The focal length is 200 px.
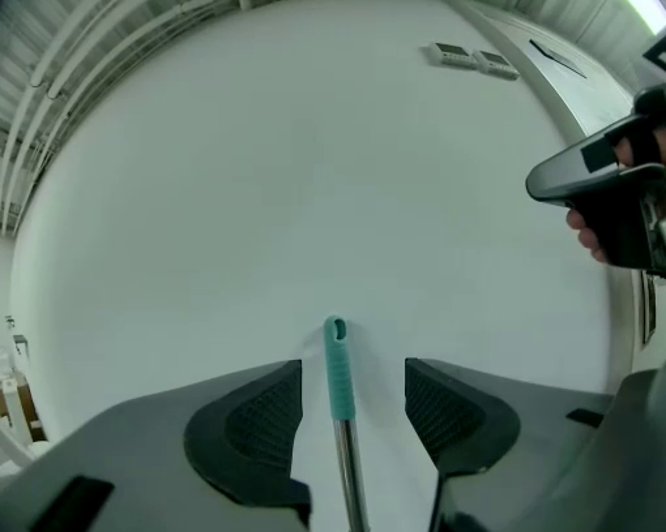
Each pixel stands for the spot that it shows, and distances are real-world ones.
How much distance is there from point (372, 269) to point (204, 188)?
28.8 centimetres

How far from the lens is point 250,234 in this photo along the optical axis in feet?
0.83

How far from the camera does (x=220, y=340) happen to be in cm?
23.8

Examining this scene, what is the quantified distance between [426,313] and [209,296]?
27.9 cm

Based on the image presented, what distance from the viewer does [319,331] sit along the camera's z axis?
0.22 metres

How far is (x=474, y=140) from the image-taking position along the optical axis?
0.743 feet

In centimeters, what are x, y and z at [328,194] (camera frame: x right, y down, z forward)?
(-0.7, -9.1, 24.5)

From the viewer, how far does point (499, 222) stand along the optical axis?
0.675 feet

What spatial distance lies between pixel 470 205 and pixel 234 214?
1.053 ft

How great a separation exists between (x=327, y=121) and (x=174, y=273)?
12.91 inches

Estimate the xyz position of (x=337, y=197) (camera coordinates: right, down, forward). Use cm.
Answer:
(0.5, -8.7, 24.2)

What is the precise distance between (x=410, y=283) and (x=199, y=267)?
0.937 ft

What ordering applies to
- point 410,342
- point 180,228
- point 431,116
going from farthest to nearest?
point 180,228 > point 431,116 > point 410,342

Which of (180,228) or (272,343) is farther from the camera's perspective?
(180,228)

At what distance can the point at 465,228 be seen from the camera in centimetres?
21.2

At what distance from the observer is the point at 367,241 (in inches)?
9.00

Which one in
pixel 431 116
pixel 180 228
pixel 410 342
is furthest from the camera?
pixel 180 228

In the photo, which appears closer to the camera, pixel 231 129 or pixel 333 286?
pixel 333 286

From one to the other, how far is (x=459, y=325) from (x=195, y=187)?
0.43 metres

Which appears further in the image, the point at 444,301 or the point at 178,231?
the point at 178,231

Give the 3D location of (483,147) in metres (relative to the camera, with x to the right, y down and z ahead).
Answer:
(0.225, -0.184, 0.223)

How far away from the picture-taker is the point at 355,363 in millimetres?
208

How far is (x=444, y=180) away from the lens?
0.23 metres
